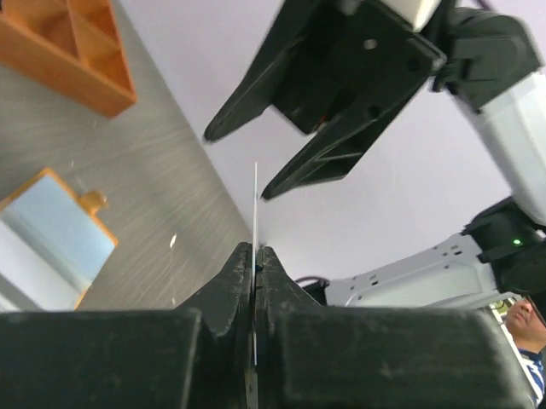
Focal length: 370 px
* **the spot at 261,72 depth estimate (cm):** 22.6
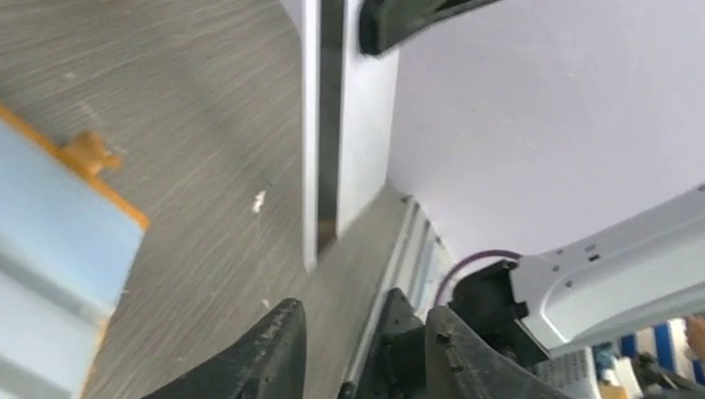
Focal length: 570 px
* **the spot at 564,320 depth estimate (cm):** 42.1
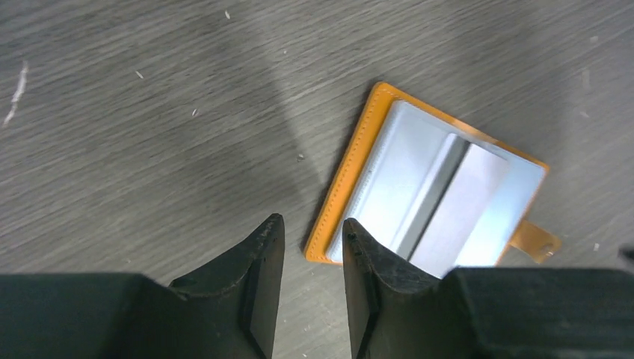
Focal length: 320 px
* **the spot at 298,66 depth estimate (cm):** 14.9
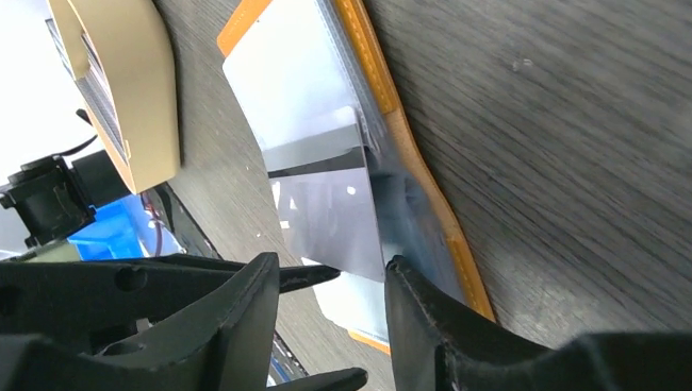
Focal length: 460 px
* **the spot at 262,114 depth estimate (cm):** 18.7
